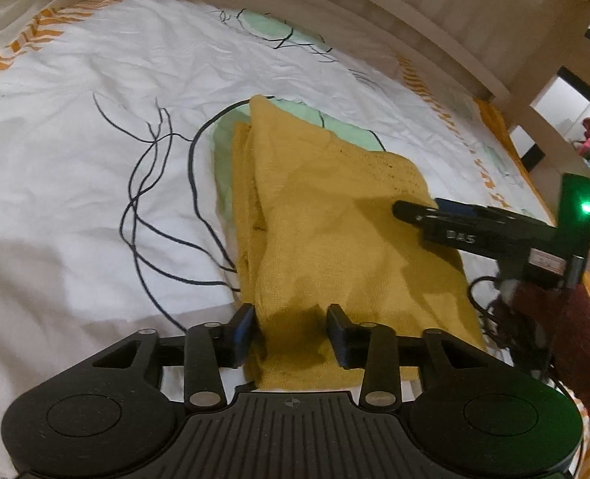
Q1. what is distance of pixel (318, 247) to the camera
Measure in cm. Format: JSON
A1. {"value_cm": 15.0}

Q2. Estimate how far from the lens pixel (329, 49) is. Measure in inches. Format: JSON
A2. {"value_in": 20.4}

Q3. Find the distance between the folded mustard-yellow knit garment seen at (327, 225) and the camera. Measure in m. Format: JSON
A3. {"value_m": 0.162}

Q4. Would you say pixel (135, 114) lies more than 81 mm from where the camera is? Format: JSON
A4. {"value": true}

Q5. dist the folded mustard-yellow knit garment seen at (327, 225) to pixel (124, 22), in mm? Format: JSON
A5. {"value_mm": 412}

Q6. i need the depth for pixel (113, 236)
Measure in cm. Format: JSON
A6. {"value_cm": 13.1}

